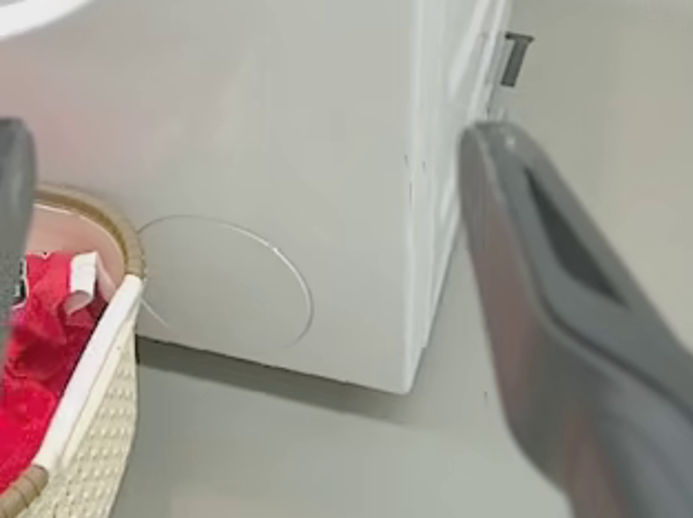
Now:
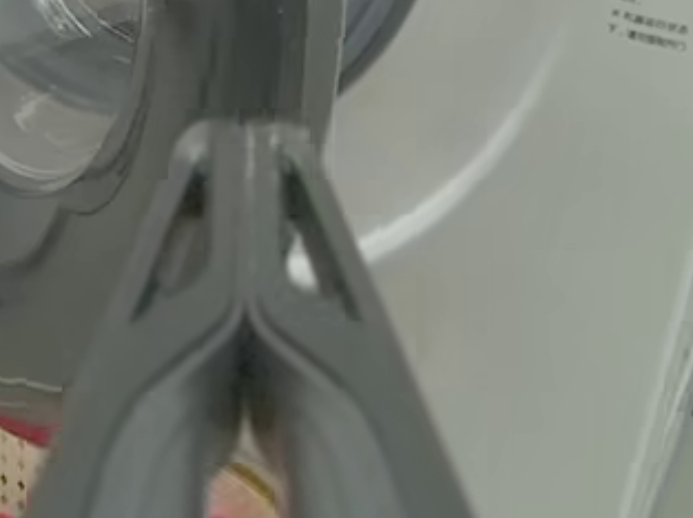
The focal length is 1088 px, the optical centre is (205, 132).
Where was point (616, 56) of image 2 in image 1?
out of view
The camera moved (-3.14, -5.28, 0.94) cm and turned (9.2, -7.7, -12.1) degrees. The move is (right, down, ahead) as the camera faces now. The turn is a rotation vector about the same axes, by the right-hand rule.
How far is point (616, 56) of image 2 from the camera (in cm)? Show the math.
In image 1: out of view, so can't triangulate
Estimated depth ≈ 40.0 cm
